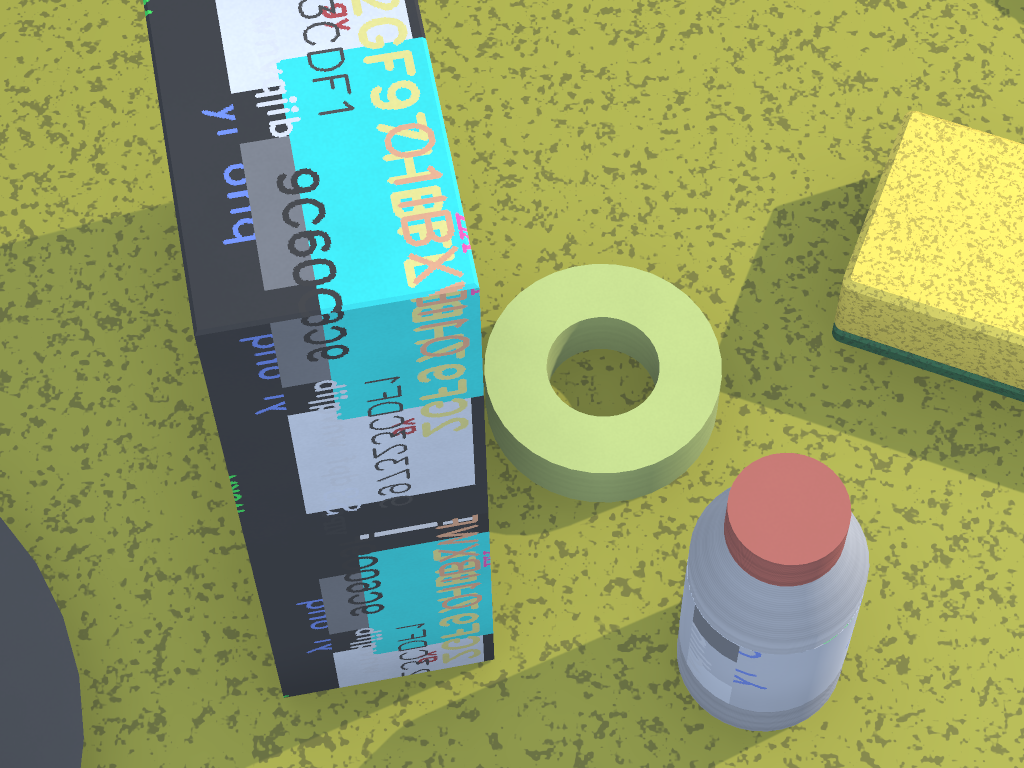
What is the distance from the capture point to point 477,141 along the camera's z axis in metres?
0.78

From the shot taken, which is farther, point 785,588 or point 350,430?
point 785,588

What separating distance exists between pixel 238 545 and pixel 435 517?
0.12 metres

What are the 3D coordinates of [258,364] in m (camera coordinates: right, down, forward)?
(-0.053, -0.004, 0.528)

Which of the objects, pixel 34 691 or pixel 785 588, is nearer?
pixel 785 588

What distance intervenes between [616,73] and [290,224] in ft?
0.93

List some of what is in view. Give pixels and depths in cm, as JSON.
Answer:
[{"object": "bottle", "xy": [771, 594], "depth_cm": 62.4}]

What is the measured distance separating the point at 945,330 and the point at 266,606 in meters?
0.21

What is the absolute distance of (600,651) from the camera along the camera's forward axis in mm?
701

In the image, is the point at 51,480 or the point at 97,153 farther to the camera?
the point at 97,153

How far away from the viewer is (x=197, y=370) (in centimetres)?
74.3

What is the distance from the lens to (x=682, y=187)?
0.77 m

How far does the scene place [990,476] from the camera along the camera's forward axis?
724 mm

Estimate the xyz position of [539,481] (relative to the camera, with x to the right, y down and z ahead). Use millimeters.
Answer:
(8, 28, 722)

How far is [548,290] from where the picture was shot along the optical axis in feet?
2.40

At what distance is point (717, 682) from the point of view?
669 mm

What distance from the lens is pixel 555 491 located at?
0.72m

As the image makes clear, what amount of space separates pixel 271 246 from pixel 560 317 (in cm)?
21.6
